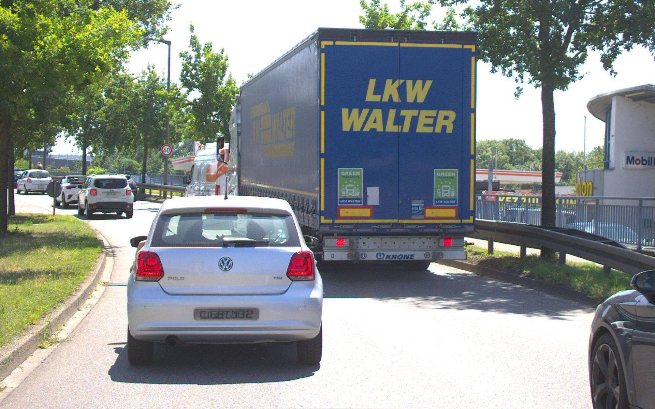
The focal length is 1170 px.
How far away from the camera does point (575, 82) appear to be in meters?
19.7

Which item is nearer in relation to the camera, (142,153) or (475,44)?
(475,44)

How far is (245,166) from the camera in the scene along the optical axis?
32.5m

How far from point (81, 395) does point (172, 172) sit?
67.0 metres

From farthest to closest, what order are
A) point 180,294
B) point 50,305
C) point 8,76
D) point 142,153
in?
point 142,153
point 8,76
point 50,305
point 180,294

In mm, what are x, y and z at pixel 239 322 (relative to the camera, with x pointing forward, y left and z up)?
(9340, 688, -970)

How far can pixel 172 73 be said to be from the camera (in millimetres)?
66744

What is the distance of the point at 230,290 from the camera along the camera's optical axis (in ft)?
30.9

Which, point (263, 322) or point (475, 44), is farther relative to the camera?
point (475, 44)

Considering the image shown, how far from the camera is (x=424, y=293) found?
16.9m

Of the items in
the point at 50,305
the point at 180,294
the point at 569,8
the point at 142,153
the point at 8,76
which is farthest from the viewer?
the point at 142,153

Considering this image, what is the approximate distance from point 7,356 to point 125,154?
68212 millimetres

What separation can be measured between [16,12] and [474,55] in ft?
23.1

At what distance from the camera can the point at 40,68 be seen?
59.2ft

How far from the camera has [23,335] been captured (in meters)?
10.6

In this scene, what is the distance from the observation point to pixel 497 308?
14899mm

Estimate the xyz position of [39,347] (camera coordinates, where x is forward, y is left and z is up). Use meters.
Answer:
(10.73, 2.62, -1.34)

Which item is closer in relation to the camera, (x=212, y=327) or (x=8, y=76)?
(x=212, y=327)

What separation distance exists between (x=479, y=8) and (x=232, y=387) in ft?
45.8

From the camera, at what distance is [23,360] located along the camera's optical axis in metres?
9.78

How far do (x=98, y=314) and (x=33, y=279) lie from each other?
9.75 ft

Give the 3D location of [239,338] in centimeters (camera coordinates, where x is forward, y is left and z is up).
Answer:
(931, 68, -110)

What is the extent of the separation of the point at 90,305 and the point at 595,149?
47.9 metres
